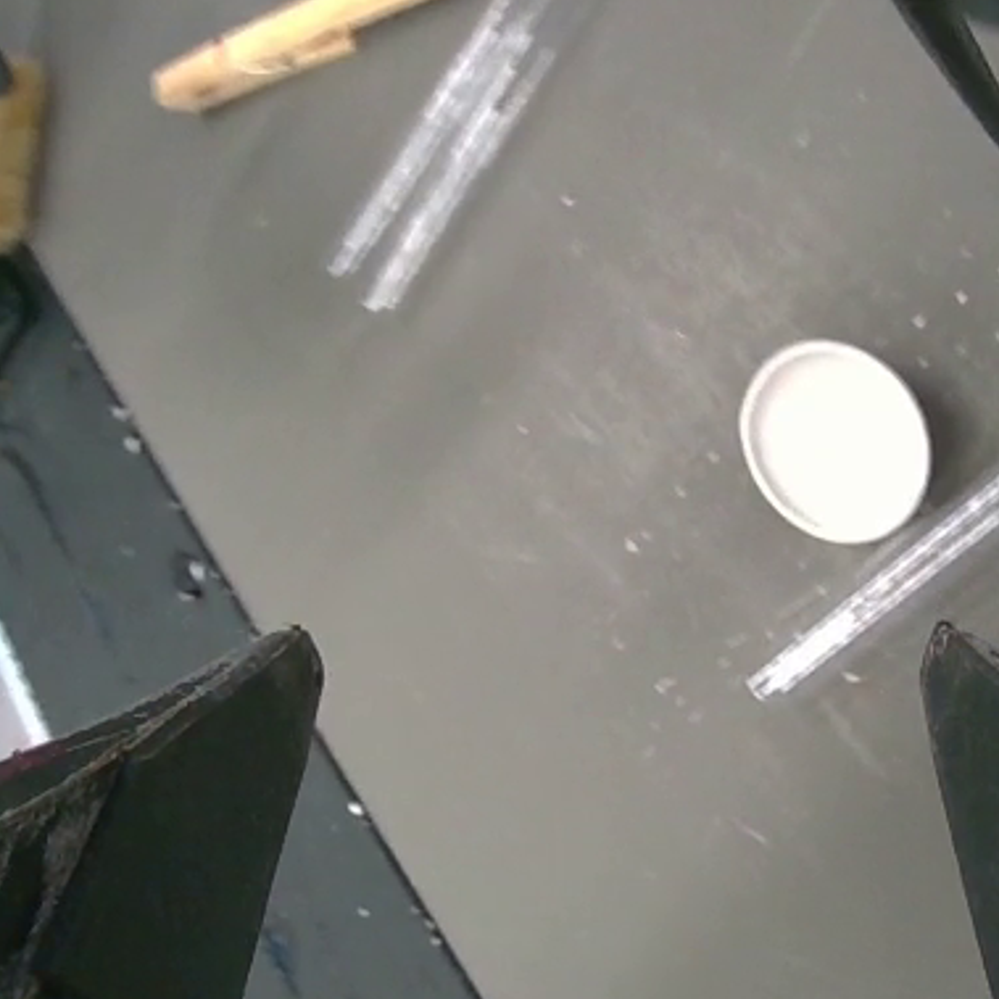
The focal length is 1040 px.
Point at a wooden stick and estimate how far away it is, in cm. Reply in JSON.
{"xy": [309, 32], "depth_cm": 37.2}
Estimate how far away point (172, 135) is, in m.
0.427
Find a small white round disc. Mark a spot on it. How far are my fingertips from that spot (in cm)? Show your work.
Where the fingertips would meet: pixel (619, 655), depth ≈ 14.9 cm
Small white round disc: pixel (836, 441), depth ≈ 26.1 cm
Ahead = object depth − fingertip depth = 26.1 − 14.9 = 11.2 cm
Right of the fingertips ≈ 5.2 cm
Down from the fingertips ≈ -3.9 cm
Straight-line distance = √(ahead² + right² + down²) = √(11.2² + 5.2² + (-3.9)²) = 12.9 cm
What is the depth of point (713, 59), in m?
0.303
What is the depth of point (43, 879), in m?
0.080
